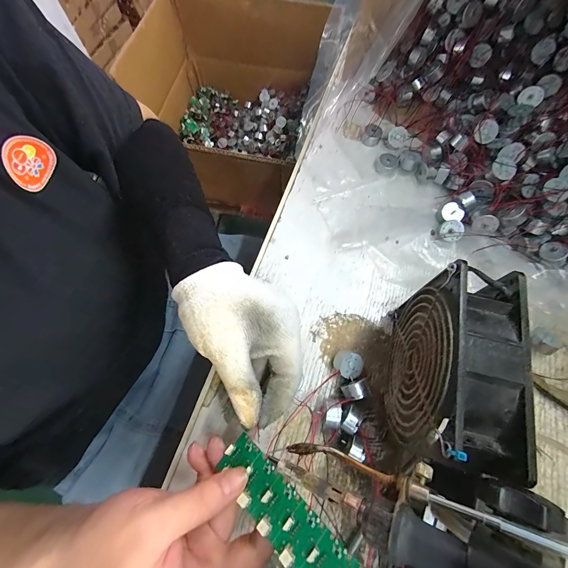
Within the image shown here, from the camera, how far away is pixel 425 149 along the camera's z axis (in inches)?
13.91

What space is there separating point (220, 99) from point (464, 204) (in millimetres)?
637

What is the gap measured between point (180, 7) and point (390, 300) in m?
0.714

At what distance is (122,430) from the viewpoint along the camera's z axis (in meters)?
0.345

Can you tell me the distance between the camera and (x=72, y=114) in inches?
9.45

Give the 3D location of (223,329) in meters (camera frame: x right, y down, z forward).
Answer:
(-0.042, 0.032, 0.204)

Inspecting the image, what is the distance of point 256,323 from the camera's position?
208mm

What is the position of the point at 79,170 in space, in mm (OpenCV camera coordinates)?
(-184, -103, 265)

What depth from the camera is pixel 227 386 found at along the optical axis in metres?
0.208

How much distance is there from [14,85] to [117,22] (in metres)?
1.278

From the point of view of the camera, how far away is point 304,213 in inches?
13.19

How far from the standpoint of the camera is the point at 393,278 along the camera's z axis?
0.310m

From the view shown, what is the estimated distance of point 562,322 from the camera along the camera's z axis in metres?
0.285

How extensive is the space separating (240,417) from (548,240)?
344mm

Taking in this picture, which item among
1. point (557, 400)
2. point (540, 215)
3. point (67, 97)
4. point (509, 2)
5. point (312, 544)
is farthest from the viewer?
point (509, 2)

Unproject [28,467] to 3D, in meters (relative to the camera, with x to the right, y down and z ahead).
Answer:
(-0.284, 0.204, 0.328)

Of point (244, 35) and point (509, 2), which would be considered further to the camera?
point (244, 35)

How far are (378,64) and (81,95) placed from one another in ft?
1.015

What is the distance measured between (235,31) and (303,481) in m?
0.777

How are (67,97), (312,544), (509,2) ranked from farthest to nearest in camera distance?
(509,2)
(67,97)
(312,544)

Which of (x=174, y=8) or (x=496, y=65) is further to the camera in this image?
(x=174, y=8)

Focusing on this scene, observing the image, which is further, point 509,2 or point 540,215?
point 509,2

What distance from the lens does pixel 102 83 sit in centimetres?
27.0
